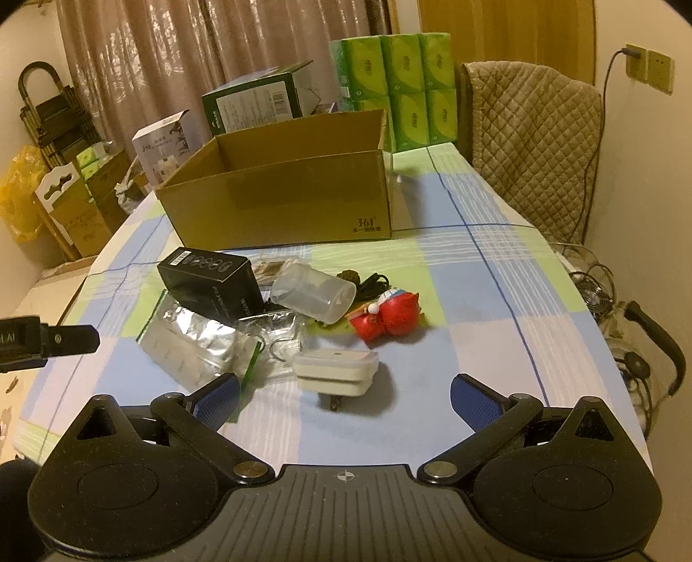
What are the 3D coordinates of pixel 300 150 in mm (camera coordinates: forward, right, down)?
(550, -82, -275)

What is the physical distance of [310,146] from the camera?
543 mm

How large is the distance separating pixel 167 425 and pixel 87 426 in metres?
0.02

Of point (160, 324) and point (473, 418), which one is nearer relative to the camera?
point (473, 418)

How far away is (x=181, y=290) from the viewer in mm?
356

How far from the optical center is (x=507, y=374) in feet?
0.87

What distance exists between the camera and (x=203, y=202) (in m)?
0.41

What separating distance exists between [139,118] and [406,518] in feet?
6.95

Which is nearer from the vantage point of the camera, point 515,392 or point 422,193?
point 515,392

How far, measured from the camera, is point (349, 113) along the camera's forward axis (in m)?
0.49

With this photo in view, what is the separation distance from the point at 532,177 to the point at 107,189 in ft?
5.21

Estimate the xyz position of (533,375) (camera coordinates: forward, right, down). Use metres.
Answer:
(0.258, 0.175, 0.071)

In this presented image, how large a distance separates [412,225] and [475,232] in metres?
0.09

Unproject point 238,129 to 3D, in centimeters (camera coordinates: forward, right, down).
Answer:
(58.4, -22.4, -35.4)

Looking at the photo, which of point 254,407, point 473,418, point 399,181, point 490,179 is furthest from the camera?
point 490,179

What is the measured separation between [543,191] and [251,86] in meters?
0.77

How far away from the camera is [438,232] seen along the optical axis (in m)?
0.43

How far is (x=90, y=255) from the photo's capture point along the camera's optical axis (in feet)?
3.80

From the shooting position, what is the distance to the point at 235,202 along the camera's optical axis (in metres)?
0.41

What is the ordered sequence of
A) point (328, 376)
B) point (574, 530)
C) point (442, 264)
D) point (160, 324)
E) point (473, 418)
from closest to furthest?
point (574, 530)
point (473, 418)
point (328, 376)
point (160, 324)
point (442, 264)

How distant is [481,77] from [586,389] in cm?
68.4

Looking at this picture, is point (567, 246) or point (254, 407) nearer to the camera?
point (254, 407)

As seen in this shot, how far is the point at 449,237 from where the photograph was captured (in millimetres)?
417
